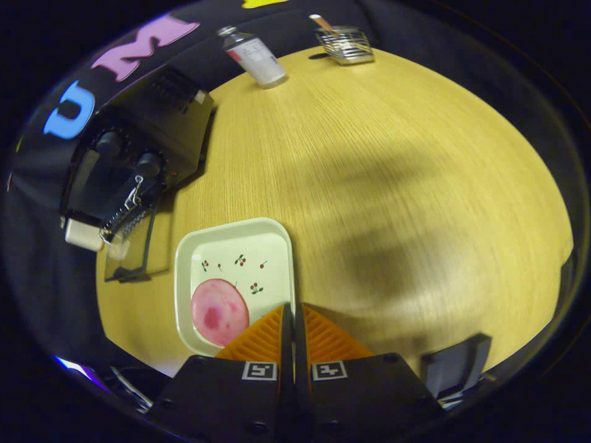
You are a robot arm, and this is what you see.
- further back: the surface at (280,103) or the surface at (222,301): surface at (280,103)
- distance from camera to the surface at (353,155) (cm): 17.2
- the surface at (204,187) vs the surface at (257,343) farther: surface at (204,187)
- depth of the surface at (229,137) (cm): 27.4
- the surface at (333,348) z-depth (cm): 8.3
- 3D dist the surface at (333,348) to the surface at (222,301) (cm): 12.7
